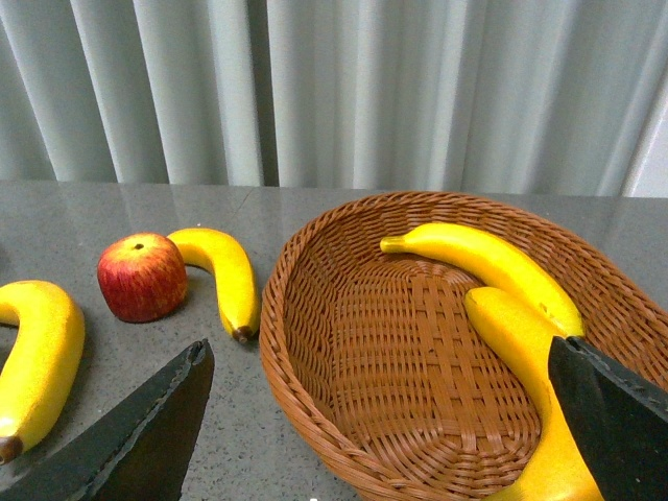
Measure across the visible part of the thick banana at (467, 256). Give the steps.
Physical span ~ 15.6 cm
Opposite edges: (411, 230), (573, 304)
Span in pixels = sqrt((573 - 411)**2 + (304 - 230)**2) = 178 px
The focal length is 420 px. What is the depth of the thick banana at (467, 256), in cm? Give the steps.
Depth = focal length * physical span / span in pixels = 420 * 15.6 / 178 = 36.8 cm
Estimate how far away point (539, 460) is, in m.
0.19
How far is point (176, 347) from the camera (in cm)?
32.3
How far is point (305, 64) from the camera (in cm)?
57.1
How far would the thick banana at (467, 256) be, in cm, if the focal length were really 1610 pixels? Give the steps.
Depth = focal length * physical span / span in pixels = 1610 * 15.6 / 178 = 141.1 cm
